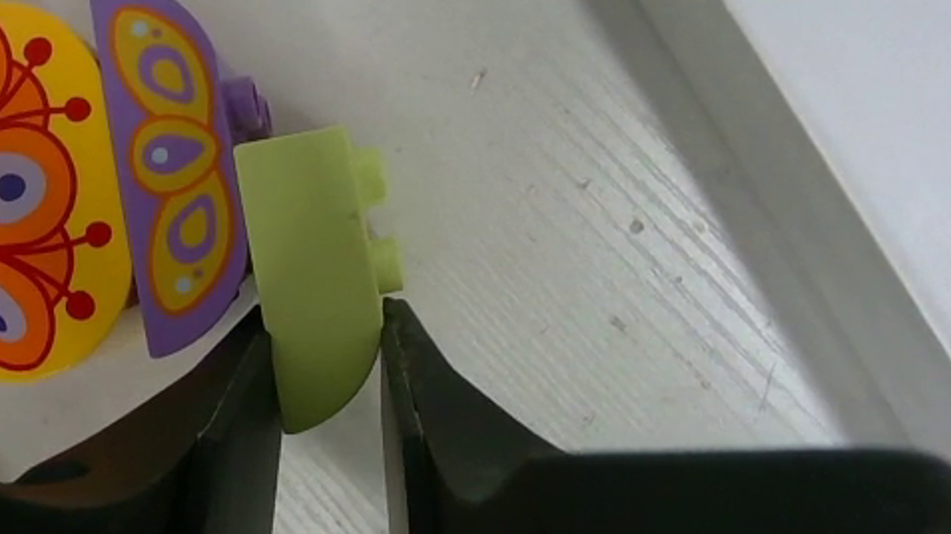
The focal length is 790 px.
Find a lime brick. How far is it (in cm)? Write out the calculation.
Pixel: (310, 264)
Edges: (300, 134), (351, 399)
Size in the image = √((351 - 300)² + (399 - 134)²) = 270 px
Physical size ≈ 4.3 cm
Distance from the camera = focal length · physical size / size in the image = 790 · 4.3 / 270 = 12.6 cm
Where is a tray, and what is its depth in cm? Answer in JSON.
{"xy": [836, 32], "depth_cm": 14.9}
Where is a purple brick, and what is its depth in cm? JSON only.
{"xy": [176, 162], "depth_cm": 12.7}
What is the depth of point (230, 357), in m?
0.113
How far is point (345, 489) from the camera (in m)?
0.170
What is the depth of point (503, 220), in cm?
16.2
